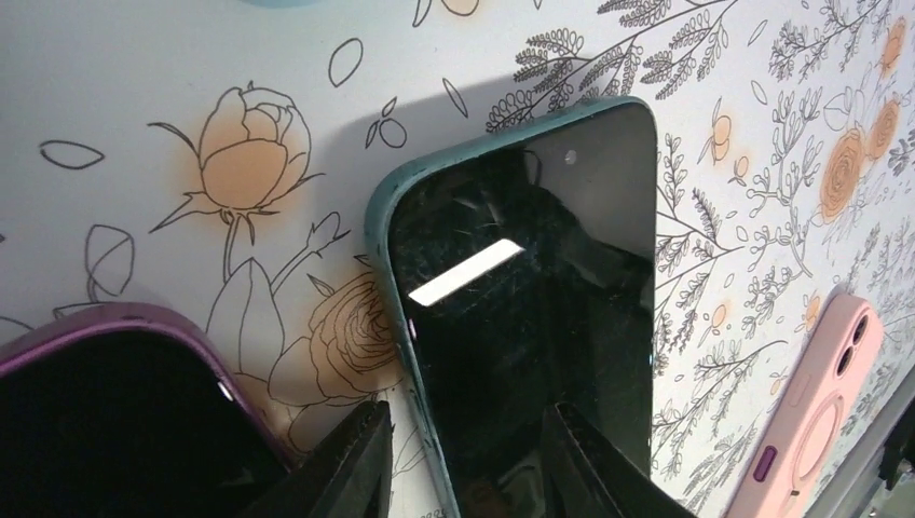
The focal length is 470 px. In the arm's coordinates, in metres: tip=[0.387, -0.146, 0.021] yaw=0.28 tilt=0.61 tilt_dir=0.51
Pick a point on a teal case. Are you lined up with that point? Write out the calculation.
Teal case: at (378, 232)
Spot straight below the gripper: (463, 422)
Error right in the picture ≈ -0.016 m
Error up in the picture ≈ 0.042 m
Picture right, in the arm's axes = (cos(yaw), sin(yaw)) = (cos(0.28), sin(0.28)) = (0.961, 0.276)
Picture up, in the arm's axes = (-sin(yaw), cos(yaw)) = (-0.276, 0.961)
Move = error right × picture right + error up × picture up = -0.016 × (0.961, 0.276) + 0.042 × (-0.276, 0.961) = (-0.027, 0.036) m
New position = tip + move = (0.387, -0.146) + (-0.027, 0.036) = (0.360, -0.110) m
Distance to move = √((-0.027)² + 0.036²) = 0.045 m
Lined up (within 0.02 m)? 0.045 ≥ 0.02, so no
